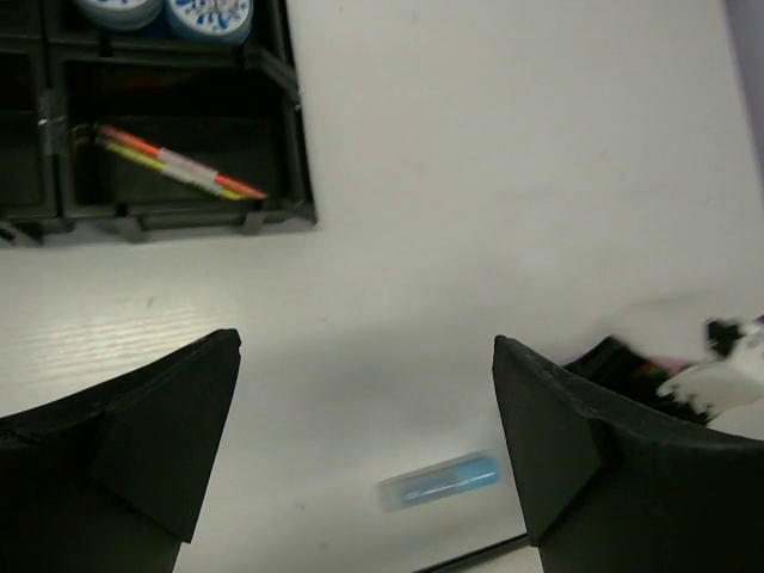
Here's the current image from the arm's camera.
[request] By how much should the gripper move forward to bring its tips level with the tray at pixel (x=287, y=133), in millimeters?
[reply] 270
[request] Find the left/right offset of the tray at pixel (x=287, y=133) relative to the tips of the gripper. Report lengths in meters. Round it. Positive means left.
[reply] 0.08
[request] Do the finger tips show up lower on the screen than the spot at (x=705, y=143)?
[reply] yes
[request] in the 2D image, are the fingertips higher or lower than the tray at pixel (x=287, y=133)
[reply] lower
